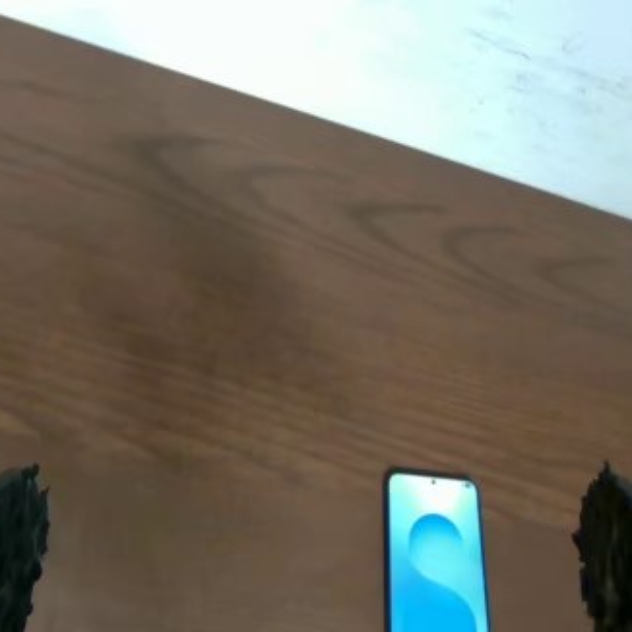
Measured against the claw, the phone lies right.
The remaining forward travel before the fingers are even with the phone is 10.6 in.
